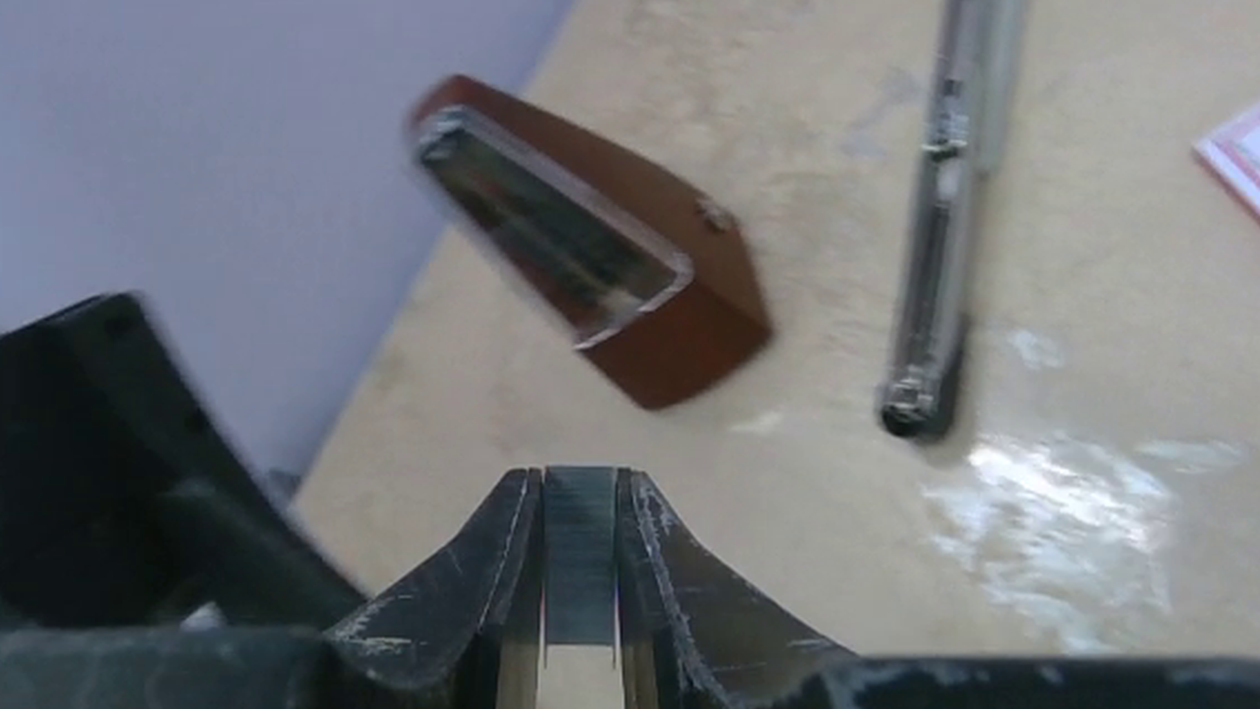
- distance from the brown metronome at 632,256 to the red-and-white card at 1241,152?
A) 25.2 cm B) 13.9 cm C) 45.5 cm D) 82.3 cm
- A
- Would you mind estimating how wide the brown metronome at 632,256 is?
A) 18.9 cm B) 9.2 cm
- B
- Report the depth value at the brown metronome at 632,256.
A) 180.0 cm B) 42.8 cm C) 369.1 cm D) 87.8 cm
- B
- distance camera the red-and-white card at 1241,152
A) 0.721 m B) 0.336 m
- B
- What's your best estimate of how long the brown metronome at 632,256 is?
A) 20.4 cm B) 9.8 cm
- A
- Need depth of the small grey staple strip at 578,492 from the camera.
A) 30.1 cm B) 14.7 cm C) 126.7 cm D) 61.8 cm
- B
